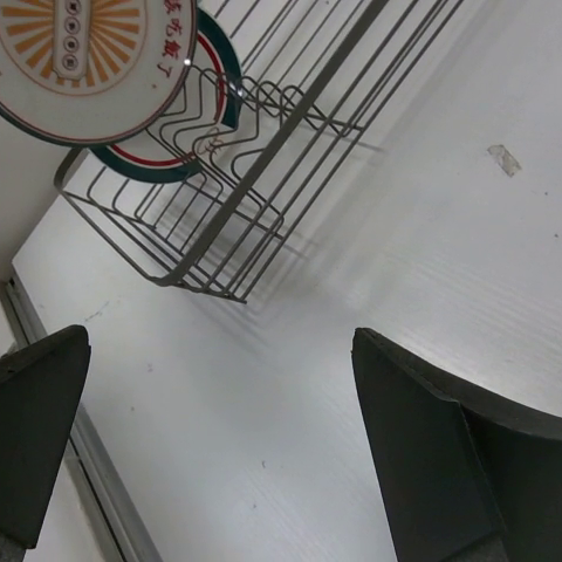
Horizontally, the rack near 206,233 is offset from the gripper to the left.
